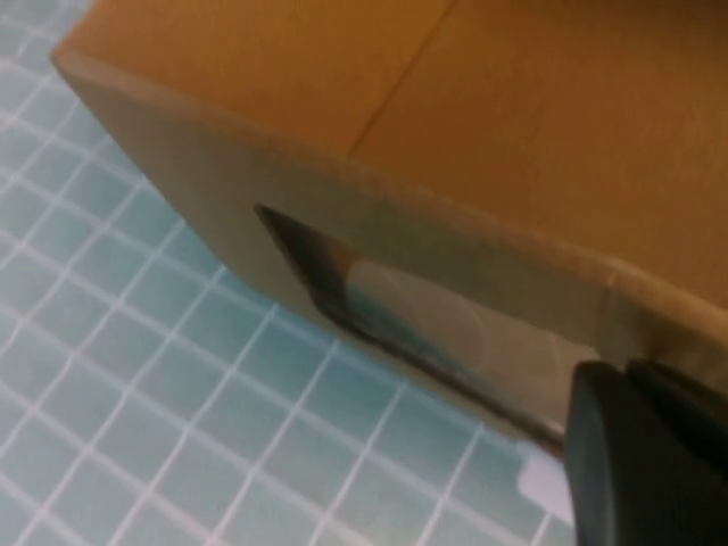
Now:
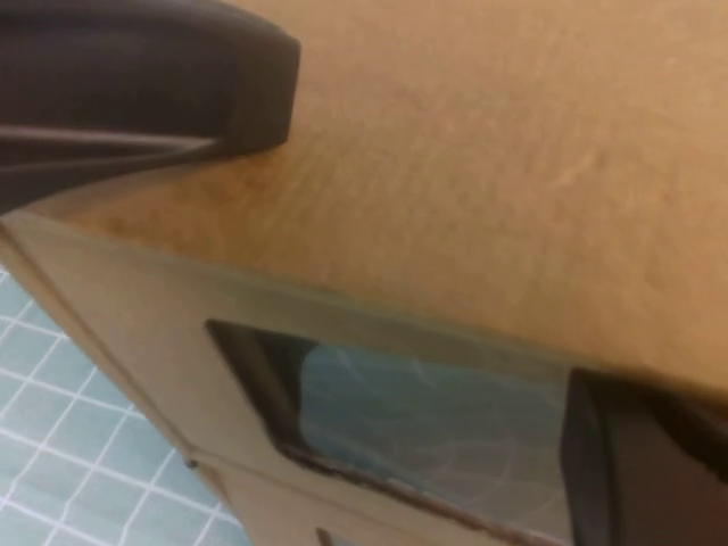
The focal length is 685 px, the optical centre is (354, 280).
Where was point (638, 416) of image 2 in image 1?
on the gripper
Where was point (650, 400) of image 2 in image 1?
on the gripper
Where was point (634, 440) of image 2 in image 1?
on the gripper
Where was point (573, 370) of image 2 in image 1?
on the gripper
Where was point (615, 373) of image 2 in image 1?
on the gripper
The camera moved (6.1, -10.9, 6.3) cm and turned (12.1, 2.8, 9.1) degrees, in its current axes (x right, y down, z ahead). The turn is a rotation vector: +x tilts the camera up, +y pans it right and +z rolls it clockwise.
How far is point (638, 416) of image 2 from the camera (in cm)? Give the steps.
Same point in image 1: it moves with the camera, so can't triangulate
Depth by eye ≈ 8.2 cm
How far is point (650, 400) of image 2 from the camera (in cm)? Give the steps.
Same point in image 1: it moves with the camera, so can't triangulate
Depth by eye ≈ 9.2 cm
